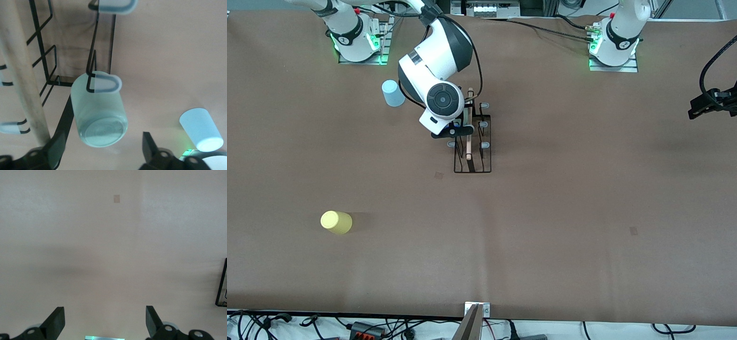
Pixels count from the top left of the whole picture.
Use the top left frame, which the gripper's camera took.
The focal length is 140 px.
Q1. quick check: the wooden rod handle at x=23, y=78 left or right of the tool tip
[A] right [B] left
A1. B

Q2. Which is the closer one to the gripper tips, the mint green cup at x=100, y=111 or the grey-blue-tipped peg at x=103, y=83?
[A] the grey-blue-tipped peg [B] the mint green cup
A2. B

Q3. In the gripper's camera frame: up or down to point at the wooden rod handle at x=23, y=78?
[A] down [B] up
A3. B

